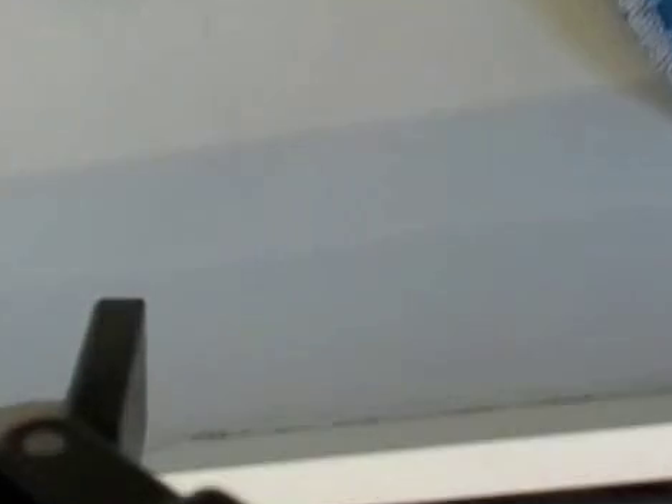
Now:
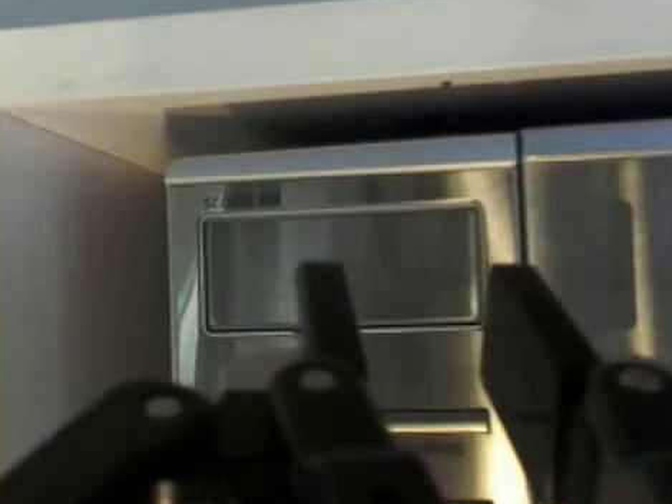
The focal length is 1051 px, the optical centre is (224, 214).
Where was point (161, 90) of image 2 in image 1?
out of view
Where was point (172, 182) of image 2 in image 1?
out of view
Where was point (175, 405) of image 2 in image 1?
on the gripper
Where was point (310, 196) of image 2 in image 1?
out of view
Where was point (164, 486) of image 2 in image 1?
on the gripper
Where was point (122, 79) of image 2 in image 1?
out of view
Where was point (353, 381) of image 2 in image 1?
on the gripper
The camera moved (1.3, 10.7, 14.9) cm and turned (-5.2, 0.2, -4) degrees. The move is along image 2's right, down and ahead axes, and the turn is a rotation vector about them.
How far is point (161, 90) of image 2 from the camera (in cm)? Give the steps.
Same point in image 1: out of view, so can't triangulate
Depth by eye ≈ 25.3 cm
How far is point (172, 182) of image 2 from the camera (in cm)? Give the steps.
Same point in image 1: out of view, so can't triangulate
Depth by eye ≈ 26.2 cm
